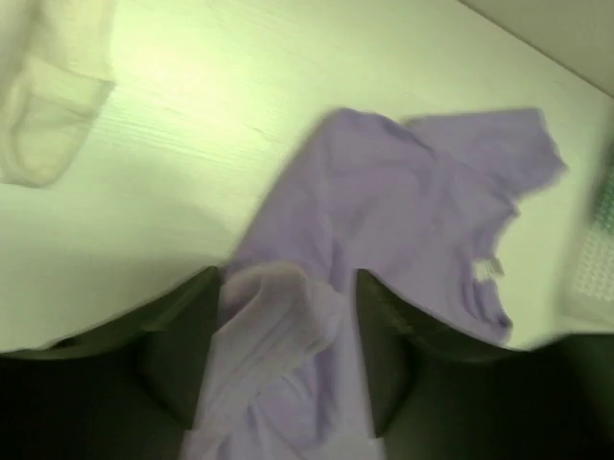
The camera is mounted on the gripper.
Please compute the straight-line distance between the point at [282, 84] and the point at [613, 190]. Report lengths in millimeters. Roughly is fine.
536 mm
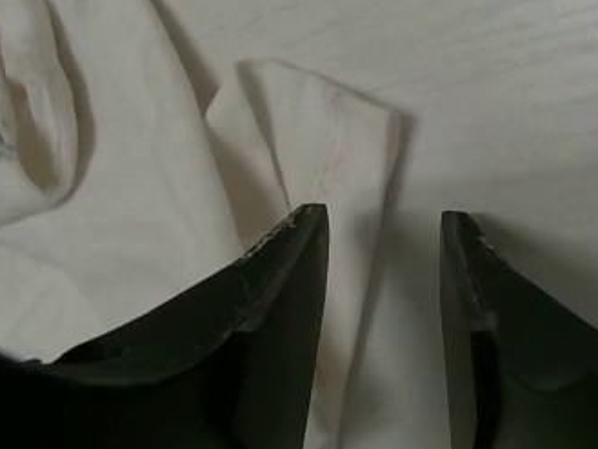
Please compute the straight-line distance between the point at [89, 128] and the point at [268, 142]. Report lengths in millimeters. Roughly is fine.
72 mm
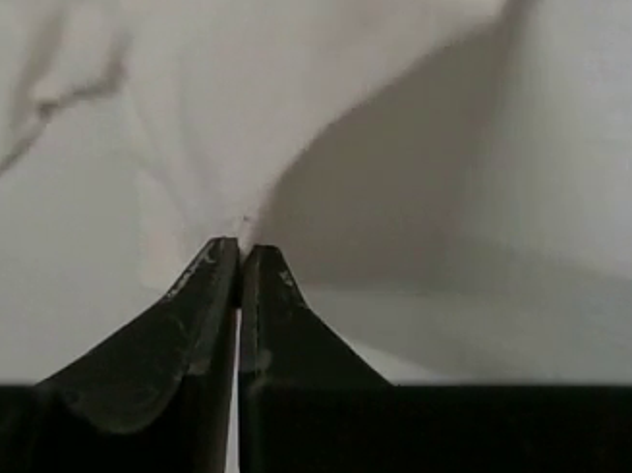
Please compute the straight-line distance between the point at [82, 29] and the point at [346, 47]. Report lengths in millimeters. Roughly is fine.
159 mm
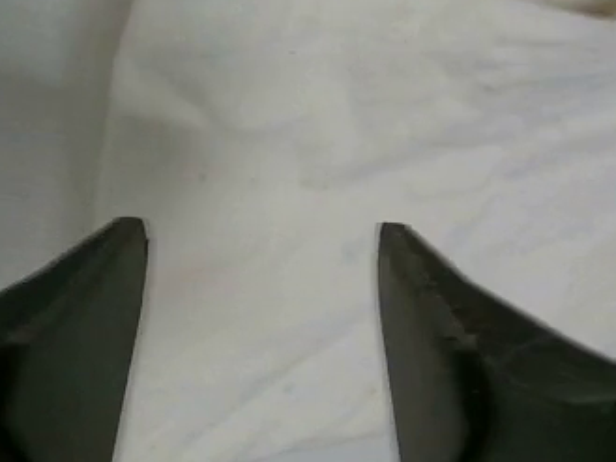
Please compute the straight-line distance between the point at [233, 148] and the point at [279, 386]. Report lengths in millimeters. Roughly is fine.
118 mm
